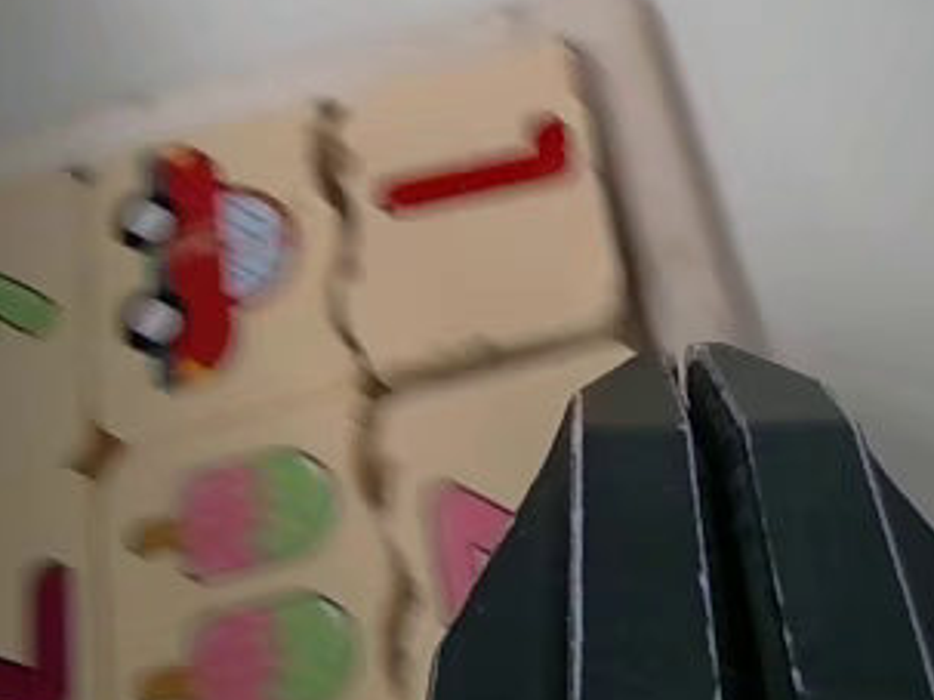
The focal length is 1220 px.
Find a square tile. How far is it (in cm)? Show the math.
Pixel: (211, 226)
Endpoints: (100, 297), (333, 250)
Span in the image = sqrt((333 - 100)**2 + (297 - 250)**2) = 238 px
Real span ~ 2.5 cm
Depth = focal length * real span / span in the image = 1220 * 2.5 / 238 = 12.8 cm
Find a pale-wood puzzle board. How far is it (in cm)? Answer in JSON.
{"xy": [47, 507], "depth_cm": 11.8}
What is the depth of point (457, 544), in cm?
11.2
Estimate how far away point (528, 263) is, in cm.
12.4
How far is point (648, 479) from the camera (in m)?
0.076
